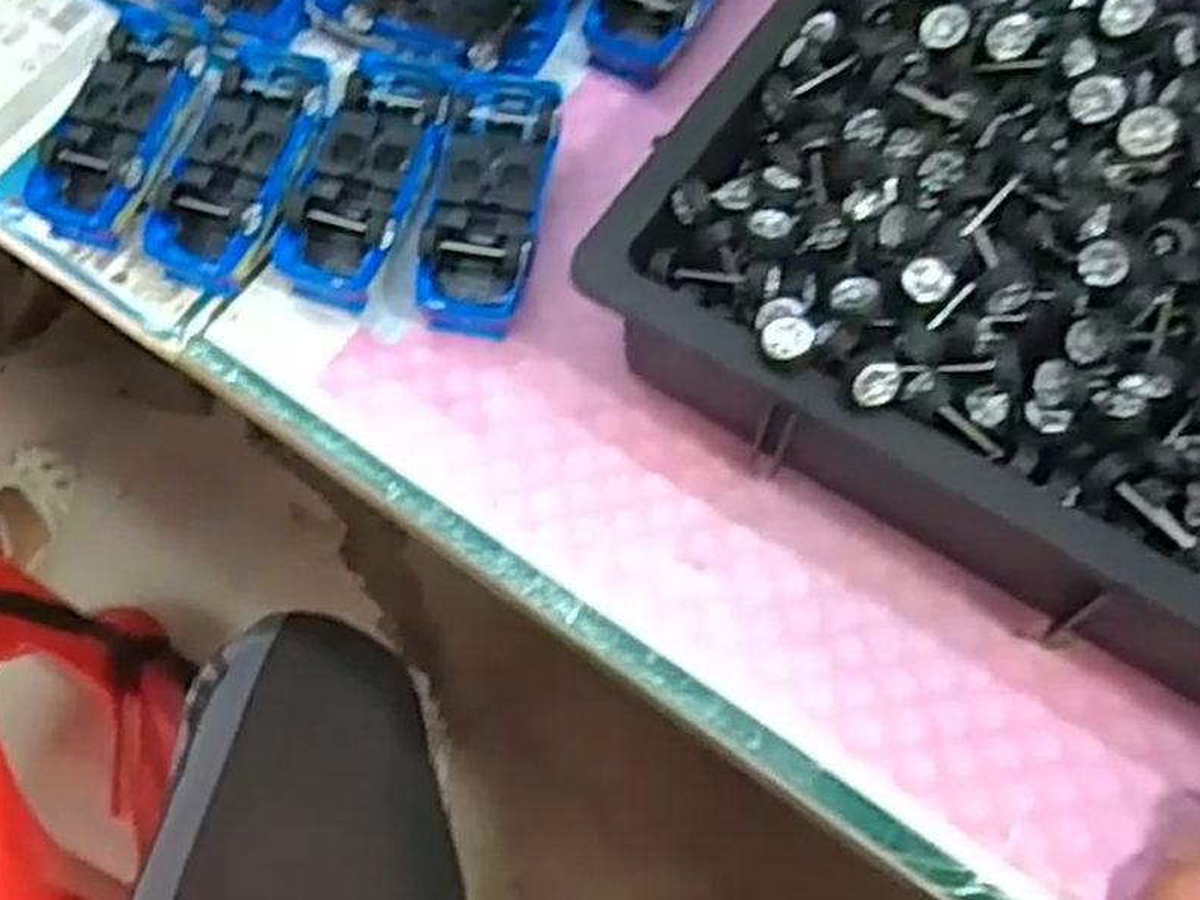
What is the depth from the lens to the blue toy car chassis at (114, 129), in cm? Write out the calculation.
Edges: (171, 21), (57, 234)
Physical span across the view: about 12.5 cm
Apparent span = sqrt((171 - 57)^2 + (234 - 21)^2) = 242 px
Focal length: about 1220 px
Distance from the camera = focal length * physical span / apparent span = 1220 * 12.5 / 242 = 63.0 cm
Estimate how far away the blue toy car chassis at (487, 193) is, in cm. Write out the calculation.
Edges: (515, 79), (460, 333)
Physical span across the view: about 12.6 cm
Apparent span = sqrt((515 - 460)^2 + (333 - 79)^2) = 260 px
Distance from the camera = focal length * physical span / apparent span = 1220 * 12.6 / 260 = 59.1 cm
